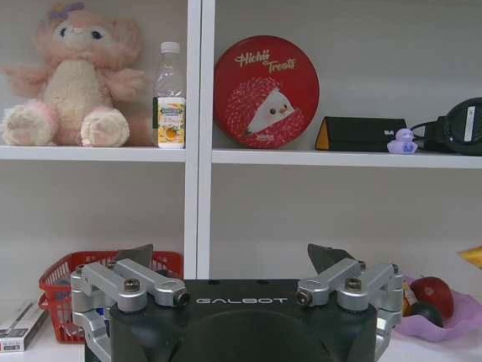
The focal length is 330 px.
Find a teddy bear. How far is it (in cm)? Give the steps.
Position in the image: (87, 48)
Edges: (3, 73), (144, 75)
Size in pixels = sqrt((144 - 3)**2 + (75 - 73)**2) = 141 px
Actual size ~ 24.3 cm
Distance = focal length * actual size / size in pixels = 330 * 24.3 / 141 = 56.9 cm
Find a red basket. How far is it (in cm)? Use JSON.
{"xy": [55, 300], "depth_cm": 55.2}
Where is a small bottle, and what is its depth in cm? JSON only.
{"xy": [168, 90], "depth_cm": 55.7}
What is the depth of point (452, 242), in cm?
78.0
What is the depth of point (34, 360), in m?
0.532
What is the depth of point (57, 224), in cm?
71.4
